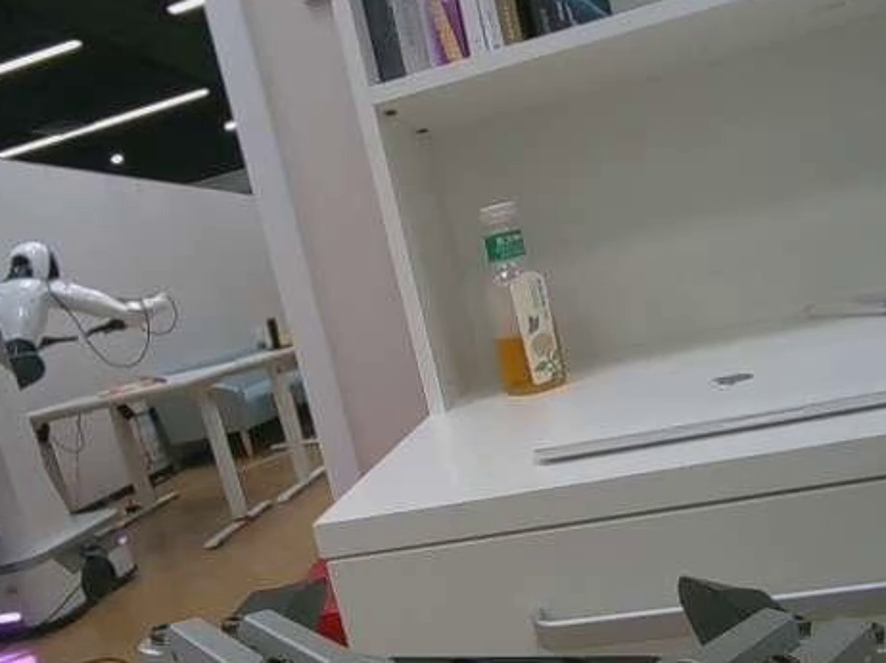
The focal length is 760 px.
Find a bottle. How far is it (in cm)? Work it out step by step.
Location: (524, 326)
Opposite edges: (490, 303), (546, 293)
Apparent size = √((546 - 490)² + (303 - 293)²) = 57 px
Real size ≈ 6.0 cm
Distance from the camera = focal length × real size / apparent size = 760 × 6.0 / 57 = 80.0 cm
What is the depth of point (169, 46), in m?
6.251
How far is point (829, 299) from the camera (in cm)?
92.7
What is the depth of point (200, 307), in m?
5.854
